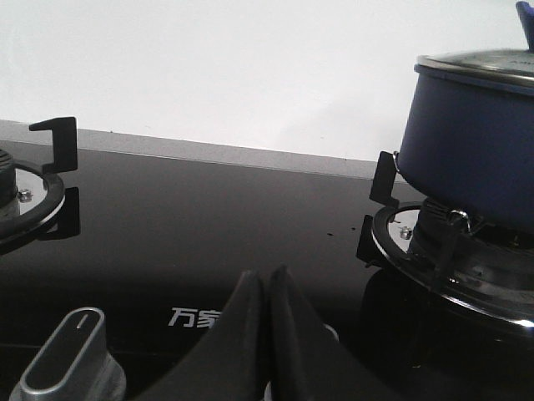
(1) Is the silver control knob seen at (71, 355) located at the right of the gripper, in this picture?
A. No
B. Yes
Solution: A
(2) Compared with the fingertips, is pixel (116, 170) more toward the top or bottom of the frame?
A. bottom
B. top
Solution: B
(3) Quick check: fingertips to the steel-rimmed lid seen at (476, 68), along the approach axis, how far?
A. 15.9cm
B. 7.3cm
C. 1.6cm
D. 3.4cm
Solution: A
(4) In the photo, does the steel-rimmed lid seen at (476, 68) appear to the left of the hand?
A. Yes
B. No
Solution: B
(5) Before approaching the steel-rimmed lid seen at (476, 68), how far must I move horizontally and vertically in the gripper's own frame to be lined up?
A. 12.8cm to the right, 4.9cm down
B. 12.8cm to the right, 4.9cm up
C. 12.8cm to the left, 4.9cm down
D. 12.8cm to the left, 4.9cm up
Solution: B
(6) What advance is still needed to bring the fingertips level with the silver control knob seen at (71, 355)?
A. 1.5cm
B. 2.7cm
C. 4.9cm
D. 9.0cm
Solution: B
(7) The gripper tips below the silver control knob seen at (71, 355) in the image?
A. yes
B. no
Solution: B
